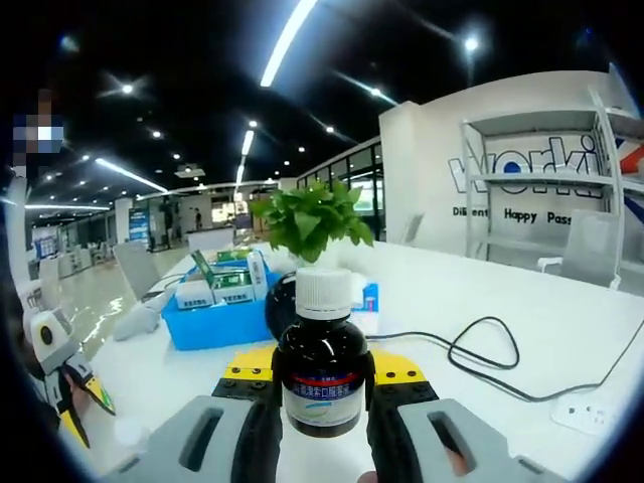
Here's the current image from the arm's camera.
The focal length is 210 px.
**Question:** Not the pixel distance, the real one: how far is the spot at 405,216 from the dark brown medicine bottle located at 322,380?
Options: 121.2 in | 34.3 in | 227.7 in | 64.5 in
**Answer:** 121.2 in

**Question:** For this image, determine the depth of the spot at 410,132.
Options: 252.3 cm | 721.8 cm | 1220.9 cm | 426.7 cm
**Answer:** 252.3 cm

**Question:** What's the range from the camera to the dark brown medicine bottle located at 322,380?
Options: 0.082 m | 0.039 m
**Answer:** 0.082 m

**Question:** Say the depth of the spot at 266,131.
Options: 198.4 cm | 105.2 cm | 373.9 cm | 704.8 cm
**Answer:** 373.9 cm

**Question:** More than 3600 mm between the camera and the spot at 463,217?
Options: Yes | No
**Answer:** No

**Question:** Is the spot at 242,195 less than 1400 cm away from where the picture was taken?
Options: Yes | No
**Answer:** Yes

